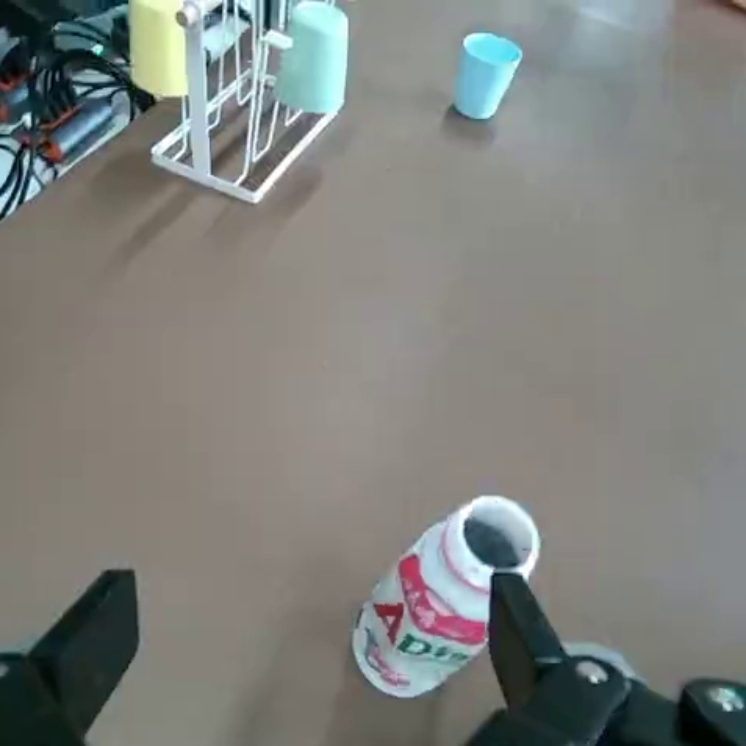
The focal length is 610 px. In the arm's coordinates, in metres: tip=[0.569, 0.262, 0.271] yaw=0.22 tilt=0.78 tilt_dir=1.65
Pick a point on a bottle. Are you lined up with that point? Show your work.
Bottle: at (421, 624)
Going straight down, the gripper lands at: (285, 725)
Gap right in the image ~ 0.058 m
Gap up in the image ~ 0.027 m
Image right, in the arm's axes = (cos(yaw), sin(yaw)) = (cos(0.22), sin(0.22)) = (0.976, 0.218)
Image up, in the arm's axes = (-sin(yaw), cos(yaw)) = (-0.218, 0.976)
Move = gap right * image right + gap up * image up = 0.058 * (0.976, 0.218) + 0.027 * (-0.218, 0.976) = (0.051, 0.039) m
Target = tip + move = (0.569, 0.262) + (0.051, 0.039) = (0.620, 0.301) m
Length of the move = sqrt(0.051**2 + 0.039**2) = 0.064 m
Lined up (within 0.02 m)? 0.064 >= 0.02, so no
